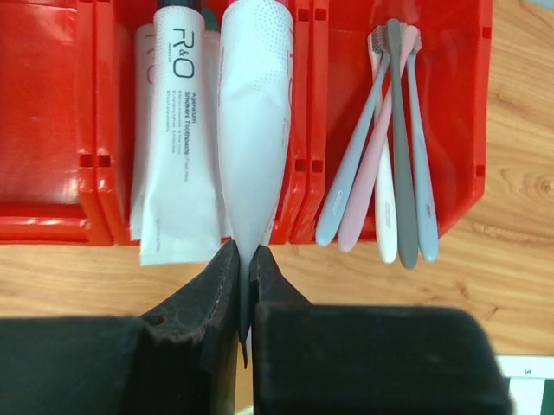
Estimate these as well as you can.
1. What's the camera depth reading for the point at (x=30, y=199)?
That's 0.261 m.
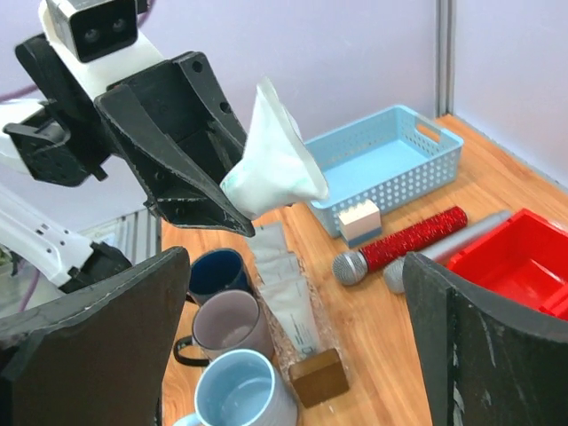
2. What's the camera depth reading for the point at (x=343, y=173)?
That's 0.804 m.
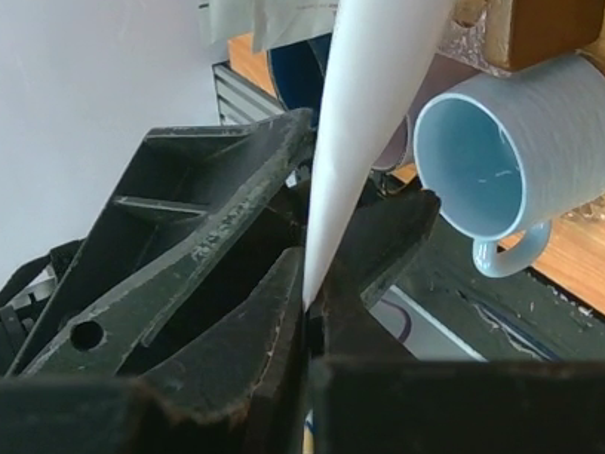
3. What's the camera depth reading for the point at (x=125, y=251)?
That's 0.193 m.
